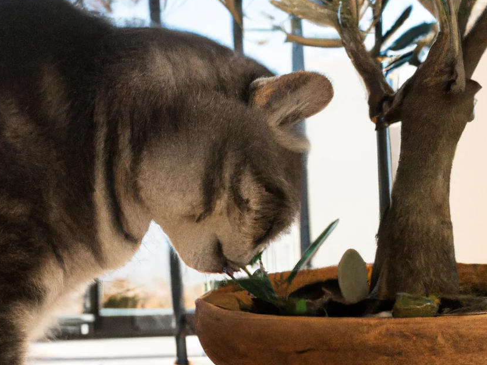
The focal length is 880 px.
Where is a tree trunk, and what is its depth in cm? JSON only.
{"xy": [422, 193], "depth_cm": 52.7}
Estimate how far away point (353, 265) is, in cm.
52.1
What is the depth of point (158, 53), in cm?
59.2
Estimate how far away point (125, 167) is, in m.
0.581
